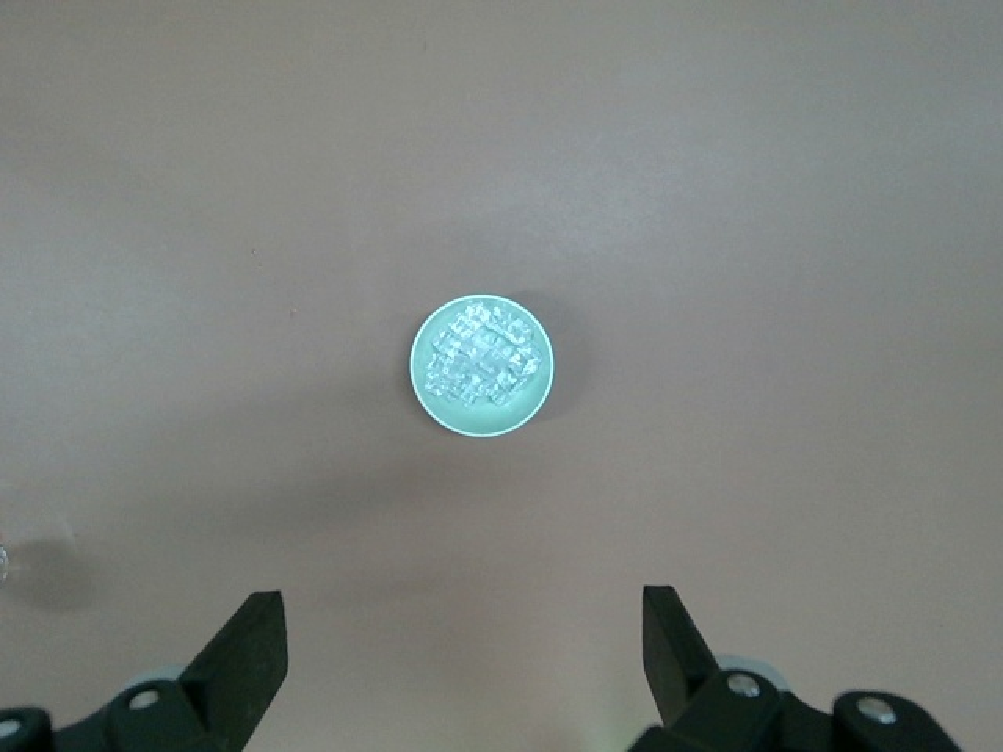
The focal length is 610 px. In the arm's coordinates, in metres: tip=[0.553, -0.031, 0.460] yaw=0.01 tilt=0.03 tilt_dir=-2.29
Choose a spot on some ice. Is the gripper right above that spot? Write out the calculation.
Ice: at (480, 361)
Spot straight below the gripper: (499, 377)
Offset right in the image ~ -0.019 m
Offset up in the image ~ 0.017 m
Image right, in the arm's axes = (cos(yaw), sin(yaw)) = (cos(0.01), sin(0.01)) = (1.000, 0.010)
Image up, in the arm's axes = (-sin(yaw), cos(yaw)) = (-0.010, 1.000)
Move = offset right * image right + offset up * image up = -0.019 * (1.000, 0.010) + 0.017 * (-0.010, 1.000) = (-0.019, 0.017) m
Goal = tip + move = (0.553, -0.031) + (-0.019, 0.017) = (0.534, -0.014) m
Distance to move = sqrt((-0.019)**2 + 0.017**2) = 0.025 m
Lined up (within 0.02 m)? 0.025 >= 0.02, so no
